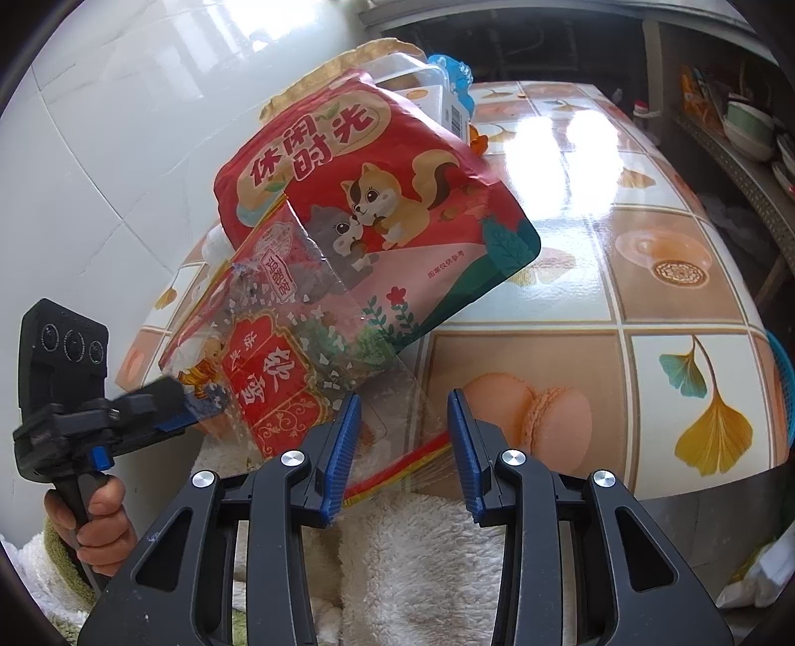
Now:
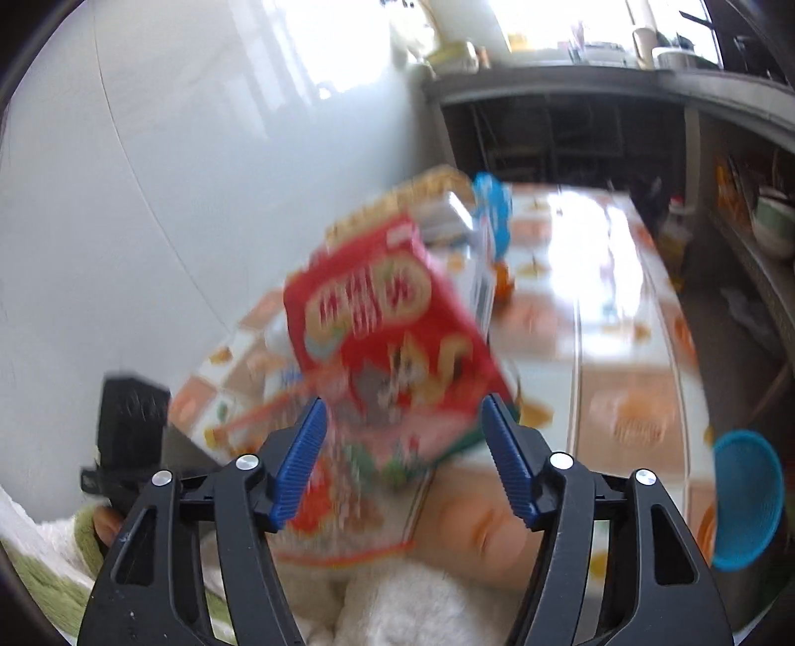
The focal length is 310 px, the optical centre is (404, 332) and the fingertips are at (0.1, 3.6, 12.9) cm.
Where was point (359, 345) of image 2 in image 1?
[303, 189]
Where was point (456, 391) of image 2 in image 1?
[445, 212]
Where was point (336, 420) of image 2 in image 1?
[281, 290]
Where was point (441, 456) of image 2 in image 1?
[440, 314]
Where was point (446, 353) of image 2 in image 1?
[423, 171]
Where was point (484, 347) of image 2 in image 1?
[474, 156]
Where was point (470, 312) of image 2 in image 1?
[446, 128]
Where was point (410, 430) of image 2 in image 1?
[387, 278]
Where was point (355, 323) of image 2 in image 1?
[297, 170]
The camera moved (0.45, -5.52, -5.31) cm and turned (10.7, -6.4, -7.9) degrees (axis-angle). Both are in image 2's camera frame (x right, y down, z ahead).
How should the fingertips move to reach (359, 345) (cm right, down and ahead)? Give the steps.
Same point in image 1: (303, 189)
Lens distortion: too large to triangulate
Depth ≈ 20.4 cm
Right of the camera = (x − centre x) × depth / focal length = (359 − 404) × 20.4 / 310 = -3.0 cm
Down from the camera = (y − centre y) × depth / focal length = (345 − 332) × 20.4 / 310 = 0.9 cm
Offset = (right, down, depth) − fingertips = (-3.0, 0.9, 20.4) − (0.1, 3.6, 12.9) = (-3.1, -2.7, 7.5) cm
Between the fingers? no
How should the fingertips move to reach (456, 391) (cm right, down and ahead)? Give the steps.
Same point in image 1: (445, 212)
Lens distortion: small
Corrected for the turn = (445, 212) rotated by (-10.7, 6.4, 7.9) degrees = (490, 281)
Parallax in y = 281 − 391 = -110 px
Pixels from centre = 281 − 332 = -51 px
Depth = (focal length × move down − pixels from centre × move ahead) / parallax = (310 × (-5.52) − (-51) × (-5.31)) / (-110) = (-1711.2 − 270.81) / (-110) = -1982.01 / (-110) = 18.0 cm
Right of the camera = (x − centre x) × depth / focal length = (456 − 404) × 18.0 / 310 = 3.0 cm
Down from the camera = (y − centre y) × depth / focal length = (391 − 332) × 18.0 / 310 = 3.4 cm
Offset = (right, down, depth) − fingertips = (3.0, 3.4, 18.0) − (0.1, 3.6, 12.9) = (2.9, -0.2, 5.1) cm
Between the fingers? no
